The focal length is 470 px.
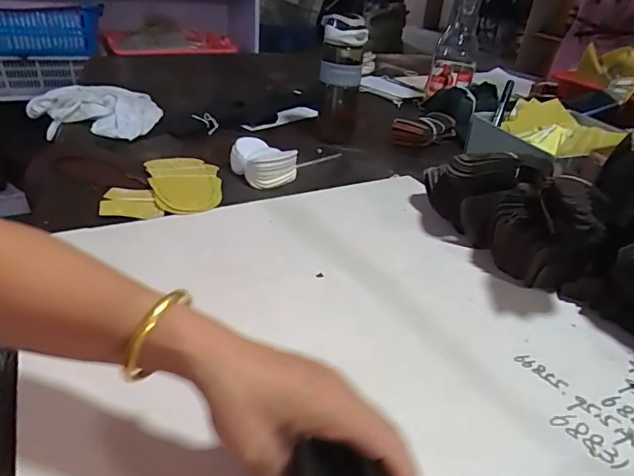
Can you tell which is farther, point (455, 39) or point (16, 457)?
point (455, 39)

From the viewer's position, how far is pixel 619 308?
1.647 feet

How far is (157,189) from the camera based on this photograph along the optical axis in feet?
2.27

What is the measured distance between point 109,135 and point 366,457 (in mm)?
823

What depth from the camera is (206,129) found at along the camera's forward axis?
939mm

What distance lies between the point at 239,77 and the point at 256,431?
1163 millimetres

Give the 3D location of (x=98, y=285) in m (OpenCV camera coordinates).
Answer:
(-0.137, 0.030, 0.296)

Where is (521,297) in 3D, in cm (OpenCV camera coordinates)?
(24.1, 7.0, 54.4)

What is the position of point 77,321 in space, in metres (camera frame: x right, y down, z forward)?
(-0.143, 0.050, 0.281)

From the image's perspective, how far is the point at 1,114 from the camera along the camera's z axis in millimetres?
1877

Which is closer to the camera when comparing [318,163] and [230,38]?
[318,163]

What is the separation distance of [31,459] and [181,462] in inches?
4.16

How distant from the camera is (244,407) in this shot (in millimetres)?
257

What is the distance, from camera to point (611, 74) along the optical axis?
1.04 m

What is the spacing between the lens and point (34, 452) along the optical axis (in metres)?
0.34

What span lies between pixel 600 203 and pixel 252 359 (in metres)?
0.45

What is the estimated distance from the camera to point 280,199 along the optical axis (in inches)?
27.76

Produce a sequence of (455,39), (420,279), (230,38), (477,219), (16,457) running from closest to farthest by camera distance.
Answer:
(16,457)
(420,279)
(477,219)
(455,39)
(230,38)

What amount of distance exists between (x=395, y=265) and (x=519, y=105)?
47.2 centimetres

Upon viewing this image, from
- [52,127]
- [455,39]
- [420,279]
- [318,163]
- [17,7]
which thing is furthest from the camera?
[17,7]

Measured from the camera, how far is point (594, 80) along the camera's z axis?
3.603ft

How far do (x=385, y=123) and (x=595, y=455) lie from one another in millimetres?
778

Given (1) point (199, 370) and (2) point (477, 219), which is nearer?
(1) point (199, 370)
